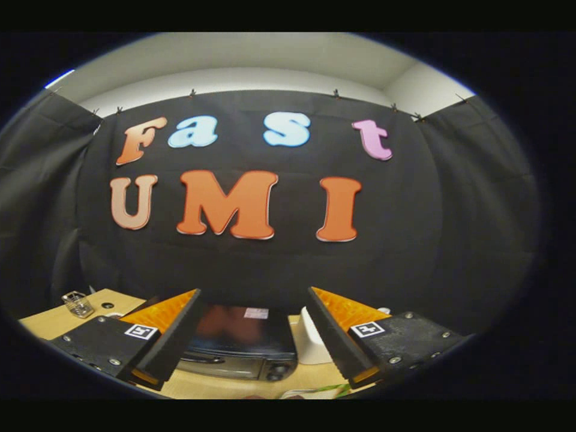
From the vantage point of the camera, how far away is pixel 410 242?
73.8 cm

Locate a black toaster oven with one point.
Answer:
[242,345]

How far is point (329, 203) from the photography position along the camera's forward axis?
701mm

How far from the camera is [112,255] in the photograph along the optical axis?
626 mm

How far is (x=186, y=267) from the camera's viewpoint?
650 millimetres

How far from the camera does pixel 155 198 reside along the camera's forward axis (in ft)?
2.13

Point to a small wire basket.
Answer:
(77, 304)

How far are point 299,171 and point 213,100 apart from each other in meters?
0.54

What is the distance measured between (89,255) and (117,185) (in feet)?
1.58

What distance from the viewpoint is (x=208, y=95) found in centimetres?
68.6

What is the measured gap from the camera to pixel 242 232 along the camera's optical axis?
0.67 meters

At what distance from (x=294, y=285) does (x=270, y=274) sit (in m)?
0.10

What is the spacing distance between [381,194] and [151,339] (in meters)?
0.82

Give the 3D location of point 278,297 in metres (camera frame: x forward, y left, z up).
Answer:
(0.675, 0.025, -0.349)

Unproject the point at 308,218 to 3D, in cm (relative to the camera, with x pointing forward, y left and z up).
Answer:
(69.2, -7.2, -1.1)

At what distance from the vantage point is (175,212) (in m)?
0.66

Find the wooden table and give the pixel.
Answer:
(53, 321)
